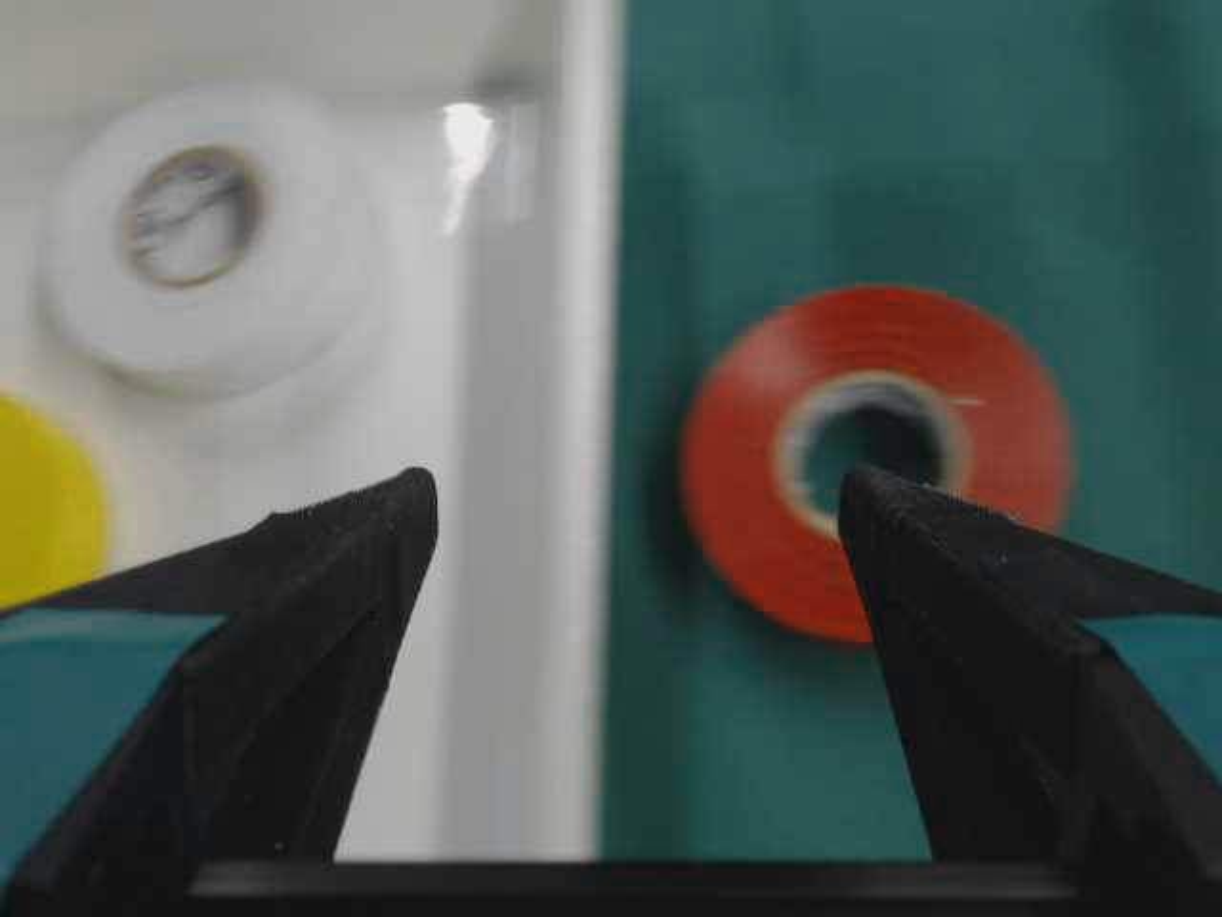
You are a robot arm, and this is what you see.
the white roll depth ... 0.294 m.
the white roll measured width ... 0.080 m.
